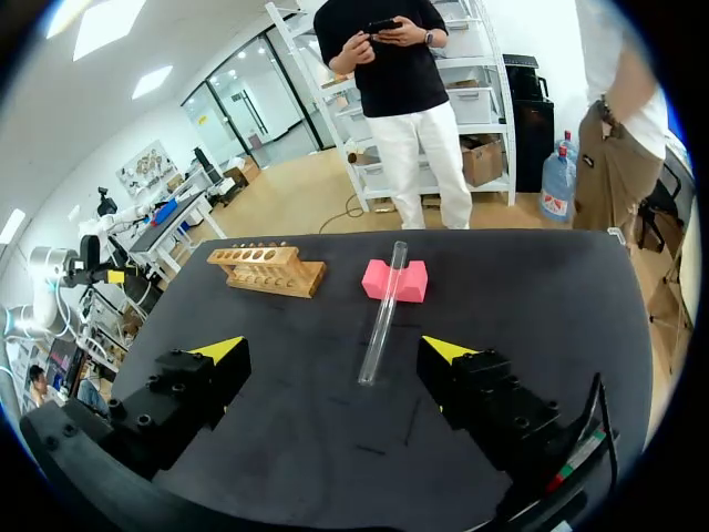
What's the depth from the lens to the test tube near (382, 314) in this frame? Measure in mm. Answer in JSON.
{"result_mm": 293}
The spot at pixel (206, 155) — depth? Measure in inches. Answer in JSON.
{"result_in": 143.4}
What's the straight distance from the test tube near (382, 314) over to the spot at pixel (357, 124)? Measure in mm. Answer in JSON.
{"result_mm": 1364}
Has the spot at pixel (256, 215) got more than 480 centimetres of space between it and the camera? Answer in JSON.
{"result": false}
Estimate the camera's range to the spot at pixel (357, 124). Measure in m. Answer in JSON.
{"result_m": 1.304}
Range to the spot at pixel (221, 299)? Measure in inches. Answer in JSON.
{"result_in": 18.5}
